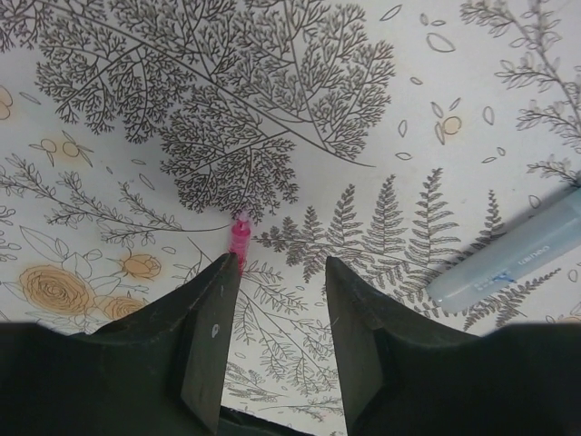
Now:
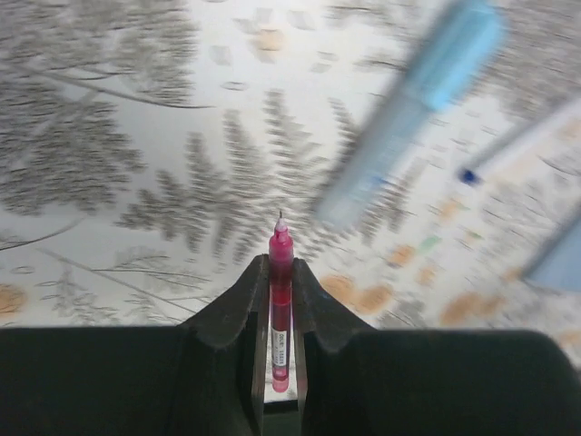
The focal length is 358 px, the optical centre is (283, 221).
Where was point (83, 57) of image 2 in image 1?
[289, 103]
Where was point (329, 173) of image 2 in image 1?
[456, 254]
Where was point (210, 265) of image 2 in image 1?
[313, 297]
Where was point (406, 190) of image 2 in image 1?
[529, 293]
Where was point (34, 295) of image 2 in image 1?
[167, 271]
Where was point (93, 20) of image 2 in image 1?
[311, 77]
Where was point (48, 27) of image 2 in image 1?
[275, 75]
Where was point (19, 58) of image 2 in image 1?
[243, 93]
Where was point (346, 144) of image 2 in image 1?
[486, 234]
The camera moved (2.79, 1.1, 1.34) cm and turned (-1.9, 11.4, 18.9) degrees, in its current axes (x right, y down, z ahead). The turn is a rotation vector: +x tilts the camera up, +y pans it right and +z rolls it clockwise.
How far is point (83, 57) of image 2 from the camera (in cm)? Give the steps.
In image 1: (289, 103)
Lens distortion: small
With the camera's turn undone = (289, 103) rotated by (1.9, -11.4, -18.9) degrees = (175, 103)
Disparity in x = 175 - 83 = 92 px
Pixels from centre = 175 - 283 = -108 px
Depth = (focal length · move right - pixels from centre · move ahead) / disparity = (358 · 2.79 - (-108) · 1.34) / 92 = (998.82 - (-144.72)) / 92 = 1143.54 / 92 = 12.4 cm
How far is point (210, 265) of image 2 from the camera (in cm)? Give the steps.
In image 1: (313, 297)
Lens distortion: small
With the camera's turn undone = (313, 297) rotated by (1.9, -11.4, -18.9) degrees = (264, 283)
Disparity in x = 264 - 210 = 54 px
Pixels from centre = 264 - 283 = -19 px
Depth = (focal length · move right - pixels from centre · move ahead) / disparity = (358 · 2.79 - (-19) · 1.34) / 54 = (998.82 - (-25.46)) / 54 = 1024.28 / 54 = 19.0 cm
